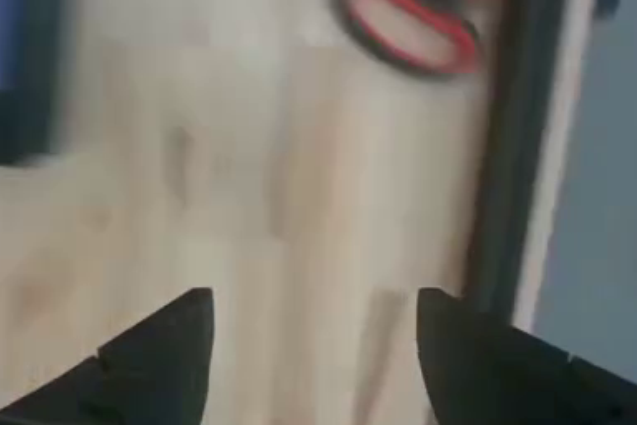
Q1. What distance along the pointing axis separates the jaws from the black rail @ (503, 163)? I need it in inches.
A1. 6.0 inches more.

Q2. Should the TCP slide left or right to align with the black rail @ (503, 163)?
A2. right

